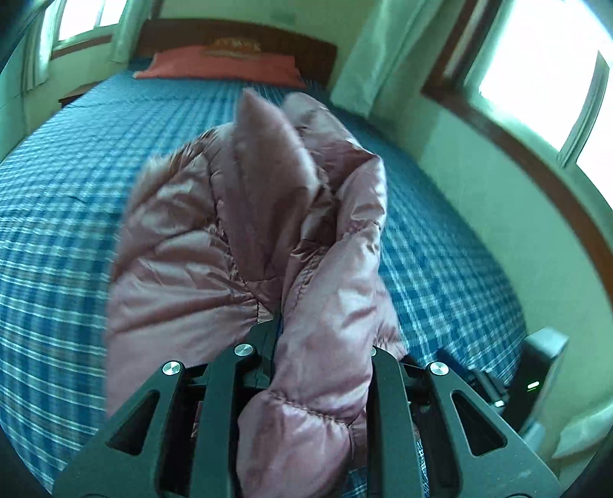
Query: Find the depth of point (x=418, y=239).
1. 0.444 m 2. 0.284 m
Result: 1. 0.444 m
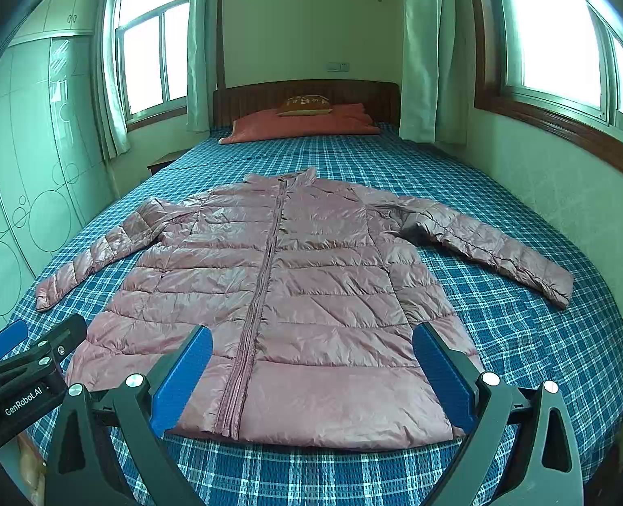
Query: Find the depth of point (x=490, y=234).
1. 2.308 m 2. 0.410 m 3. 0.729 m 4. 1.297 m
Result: 2. 0.410 m
